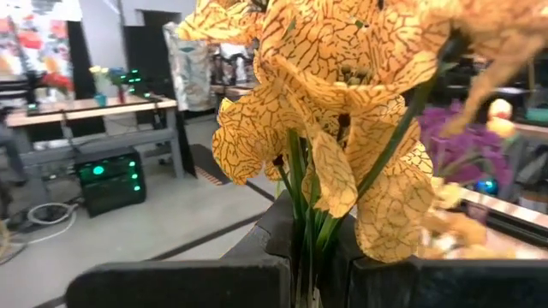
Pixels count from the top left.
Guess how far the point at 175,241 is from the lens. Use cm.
199.2 centimeters
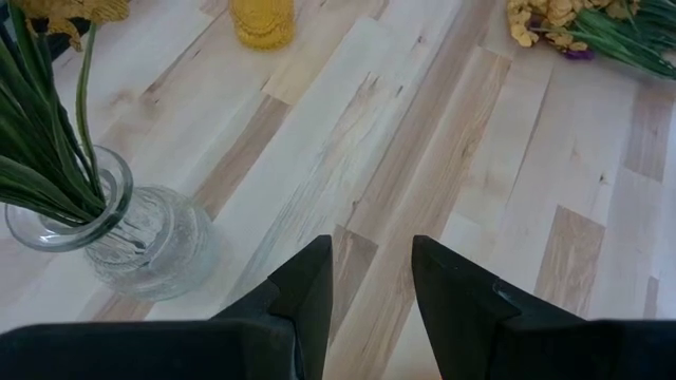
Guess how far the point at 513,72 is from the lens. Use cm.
37.5 centimeters
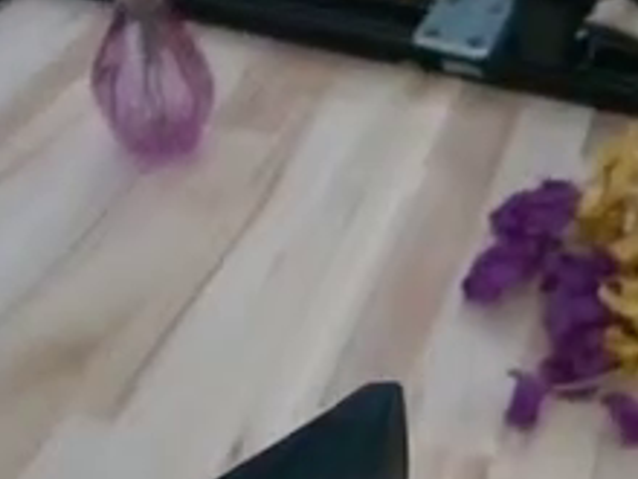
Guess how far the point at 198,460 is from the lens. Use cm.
40.1 centimeters
